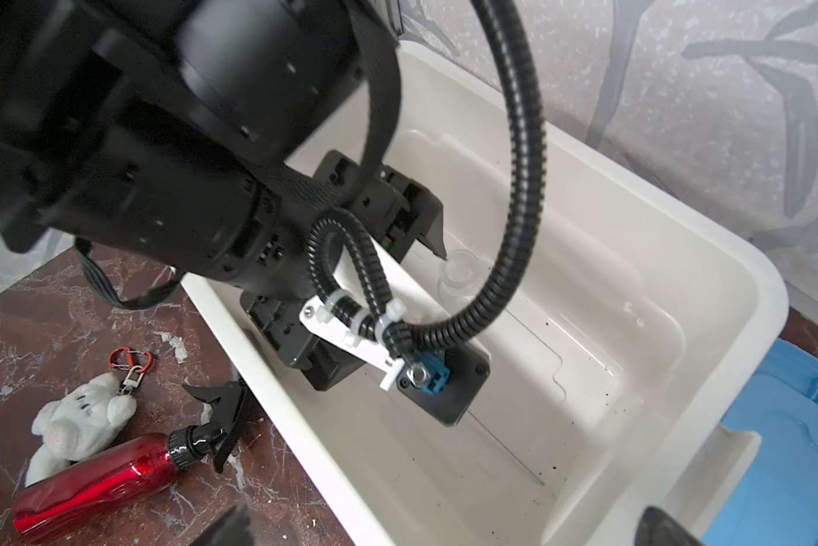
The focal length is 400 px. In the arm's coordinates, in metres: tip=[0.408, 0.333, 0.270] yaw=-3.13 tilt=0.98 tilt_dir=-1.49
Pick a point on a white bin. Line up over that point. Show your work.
White bin: at (490, 513)
Where the gripper would land: (467, 531)
Error right in the picture ~ 0.019 m
Error up in the picture ~ 0.012 m
Picture right, in the arm's axes = (cos(yaw), sin(yaw)) = (cos(-3.13), sin(-3.13)) = (-1.000, -0.012)
Picture up, in the arm's axes = (-sin(yaw), cos(yaw)) = (0.012, -1.000)
Move = error right * picture right + error up * picture up = 0.019 * (-1.000, -0.012) + 0.012 * (0.012, -1.000) = (-0.019, -0.012) m
Target = tip + move = (0.408, 0.333) + (-0.019, -0.012) = (0.389, 0.321) m
Length of the move = sqrt((-0.019)**2 + (-0.012)**2) = 0.022 m
Lined up before the move (within 0.02 m)? 0.022 >= 0.02, so no
